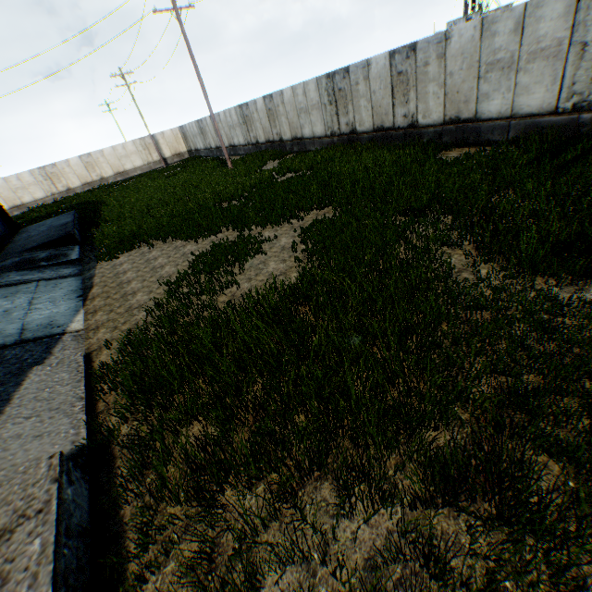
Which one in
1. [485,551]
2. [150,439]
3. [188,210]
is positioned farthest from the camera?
[188,210]

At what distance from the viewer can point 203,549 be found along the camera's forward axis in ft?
8.54

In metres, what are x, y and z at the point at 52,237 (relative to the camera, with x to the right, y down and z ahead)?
(-11.31, -2.73, 13.73)

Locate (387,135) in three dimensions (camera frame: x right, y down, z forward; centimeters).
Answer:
(433, -763, 1408)

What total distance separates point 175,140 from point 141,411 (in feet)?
140

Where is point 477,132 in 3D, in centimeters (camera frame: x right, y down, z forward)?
(674, -605, 1097)

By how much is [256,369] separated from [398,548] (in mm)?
2443

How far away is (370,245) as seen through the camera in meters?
6.63

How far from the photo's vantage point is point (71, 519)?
2811 millimetres

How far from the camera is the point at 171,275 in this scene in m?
8.33

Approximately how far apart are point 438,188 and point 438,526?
759 cm

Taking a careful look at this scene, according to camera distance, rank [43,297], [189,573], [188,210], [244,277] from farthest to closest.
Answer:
[188,210] → [43,297] → [244,277] → [189,573]

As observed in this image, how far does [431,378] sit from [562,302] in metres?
2.09

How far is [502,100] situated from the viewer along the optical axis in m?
9.95

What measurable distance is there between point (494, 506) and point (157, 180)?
28290 millimetres

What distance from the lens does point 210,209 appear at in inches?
471

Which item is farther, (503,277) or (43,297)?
(43,297)

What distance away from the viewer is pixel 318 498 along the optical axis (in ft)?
9.44

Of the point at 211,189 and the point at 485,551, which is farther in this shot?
the point at 211,189

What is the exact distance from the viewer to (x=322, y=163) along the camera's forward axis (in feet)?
48.6

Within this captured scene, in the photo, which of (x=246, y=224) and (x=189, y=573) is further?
(x=246, y=224)

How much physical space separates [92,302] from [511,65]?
14.5 metres

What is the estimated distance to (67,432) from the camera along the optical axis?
13.4 feet
